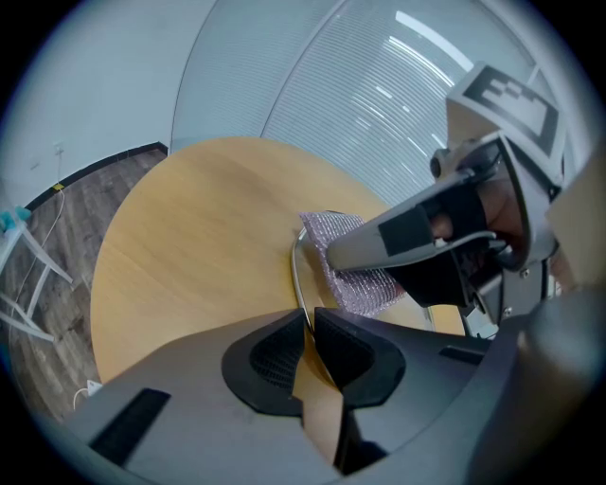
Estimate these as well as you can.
Find the depth of pixel (338, 253).
Answer: 4.7 inches.
Find the depth of pixel (363, 158).
Answer: 26.3 inches.
Find the depth of pixel (269, 148).
Answer: 14.0 inches.
Find the depth of pixel (383, 278).
Answer: 5.1 inches.
